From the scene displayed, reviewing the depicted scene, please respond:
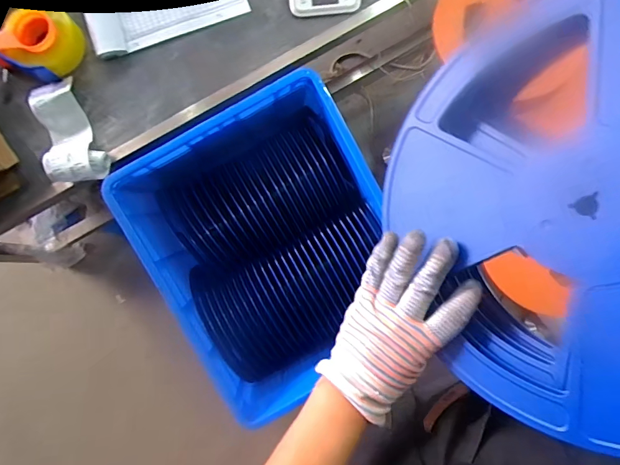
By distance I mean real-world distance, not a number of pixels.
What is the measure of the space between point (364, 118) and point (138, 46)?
0.67 metres

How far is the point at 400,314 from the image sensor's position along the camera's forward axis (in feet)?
1.08

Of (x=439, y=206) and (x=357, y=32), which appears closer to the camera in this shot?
(x=439, y=206)

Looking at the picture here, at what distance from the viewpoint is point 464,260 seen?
0.33m

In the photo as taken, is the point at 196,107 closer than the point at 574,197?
No

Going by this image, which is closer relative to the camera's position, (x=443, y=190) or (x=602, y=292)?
(x=602, y=292)

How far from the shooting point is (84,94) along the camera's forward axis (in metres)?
0.79

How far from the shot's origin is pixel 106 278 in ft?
3.85

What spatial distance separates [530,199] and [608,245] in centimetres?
5.8

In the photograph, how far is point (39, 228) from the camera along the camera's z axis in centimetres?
103.8

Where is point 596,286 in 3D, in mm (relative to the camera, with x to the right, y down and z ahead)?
(193, 36, 266)

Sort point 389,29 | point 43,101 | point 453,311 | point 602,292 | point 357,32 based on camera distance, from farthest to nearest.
point 389,29 > point 357,32 > point 43,101 > point 453,311 > point 602,292

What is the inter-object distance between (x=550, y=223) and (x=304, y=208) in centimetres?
59.4

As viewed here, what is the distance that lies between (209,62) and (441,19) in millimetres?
475

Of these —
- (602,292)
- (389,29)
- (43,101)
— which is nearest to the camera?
(602,292)

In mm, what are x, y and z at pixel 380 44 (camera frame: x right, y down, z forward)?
(227, -601, 1259)

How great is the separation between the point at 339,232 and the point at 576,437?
0.62m

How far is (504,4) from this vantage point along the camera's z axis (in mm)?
726

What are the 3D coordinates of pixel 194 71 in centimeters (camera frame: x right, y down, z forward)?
(-24.9, -34.7, 84.6)

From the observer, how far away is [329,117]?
0.80 metres

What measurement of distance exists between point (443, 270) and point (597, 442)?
0.15 meters

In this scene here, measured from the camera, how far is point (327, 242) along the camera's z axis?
0.86m

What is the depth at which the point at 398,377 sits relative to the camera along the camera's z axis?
0.33 metres
